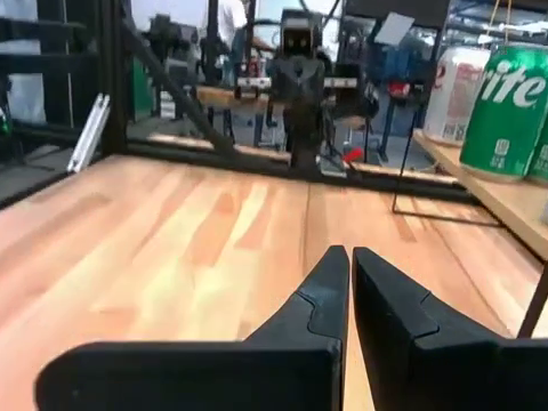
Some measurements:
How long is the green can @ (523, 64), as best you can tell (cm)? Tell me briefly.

Probably 11.9 centimetres.

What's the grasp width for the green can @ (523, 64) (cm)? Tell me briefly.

Maybe 6.0 centimetres.

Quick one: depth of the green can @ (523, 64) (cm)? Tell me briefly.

Close to 31.7 centimetres.

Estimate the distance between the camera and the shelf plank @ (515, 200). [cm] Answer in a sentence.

That's 30.6 centimetres.

